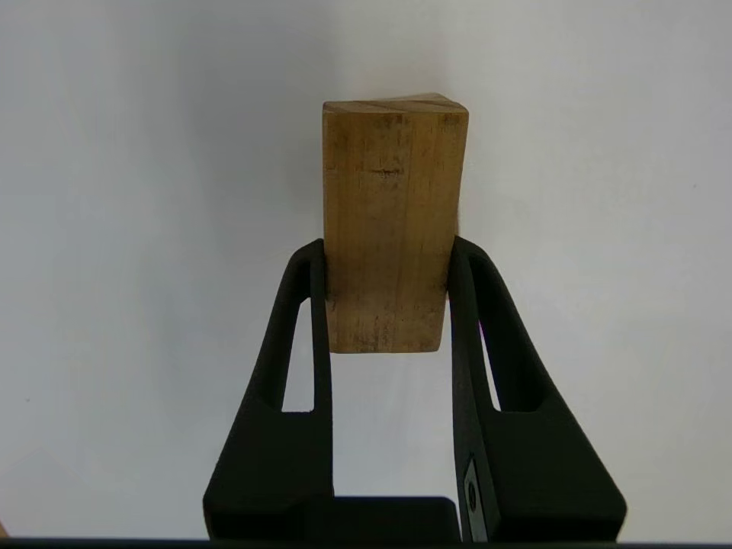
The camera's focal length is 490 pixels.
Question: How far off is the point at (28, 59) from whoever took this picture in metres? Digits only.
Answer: 0.175

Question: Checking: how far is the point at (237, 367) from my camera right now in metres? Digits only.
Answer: 0.234

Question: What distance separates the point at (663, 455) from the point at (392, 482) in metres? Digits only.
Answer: 0.156

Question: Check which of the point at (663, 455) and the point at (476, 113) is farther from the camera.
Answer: point at (663, 455)

